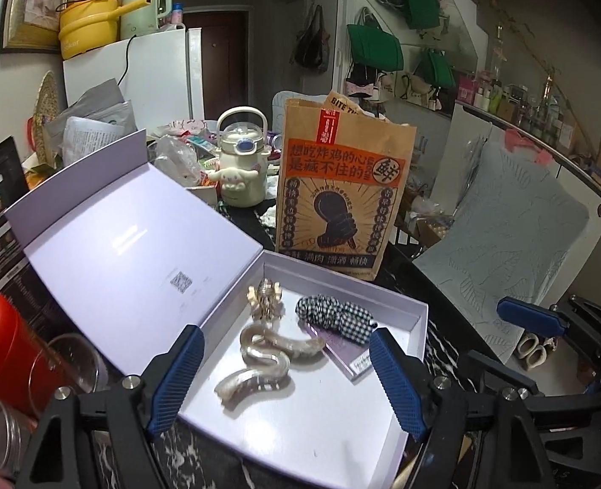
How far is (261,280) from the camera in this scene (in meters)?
0.355

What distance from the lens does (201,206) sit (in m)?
0.325

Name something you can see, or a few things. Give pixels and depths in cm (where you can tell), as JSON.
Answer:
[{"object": "open lavender box", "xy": [371, 452], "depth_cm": 19.3}, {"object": "small lilac card", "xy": [349, 356], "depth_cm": 26.5}, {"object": "red container", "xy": [1, 346]}, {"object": "black-and-white checked scrunchie", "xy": [334, 314], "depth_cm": 28.5}, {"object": "wavy pearly hair clip", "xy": [277, 364], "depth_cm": 23.4}, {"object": "brown paper bag", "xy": [343, 189], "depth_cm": 30.2}]

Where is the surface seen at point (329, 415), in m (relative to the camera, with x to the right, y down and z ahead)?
(0.033, 0.174, 0.226)

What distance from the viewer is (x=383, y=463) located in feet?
0.559

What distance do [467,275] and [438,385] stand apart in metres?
0.813

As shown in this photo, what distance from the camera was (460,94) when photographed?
1.233 m

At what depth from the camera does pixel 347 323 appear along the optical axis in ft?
0.913

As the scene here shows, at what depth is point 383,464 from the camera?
17.0cm

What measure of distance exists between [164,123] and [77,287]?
0.797 meters

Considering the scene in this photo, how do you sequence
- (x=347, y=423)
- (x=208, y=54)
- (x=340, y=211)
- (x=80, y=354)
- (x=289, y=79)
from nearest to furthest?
1. (x=80, y=354)
2. (x=347, y=423)
3. (x=340, y=211)
4. (x=289, y=79)
5. (x=208, y=54)

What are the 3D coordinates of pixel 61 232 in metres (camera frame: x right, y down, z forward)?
(-0.272, -0.019, 0.204)

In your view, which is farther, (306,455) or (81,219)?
(81,219)

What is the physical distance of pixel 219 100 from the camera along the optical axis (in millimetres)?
3208

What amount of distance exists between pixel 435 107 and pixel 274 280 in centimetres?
253.4

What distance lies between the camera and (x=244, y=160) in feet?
1.461

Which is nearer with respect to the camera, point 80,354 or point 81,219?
point 80,354

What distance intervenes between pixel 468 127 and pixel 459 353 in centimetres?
154.6
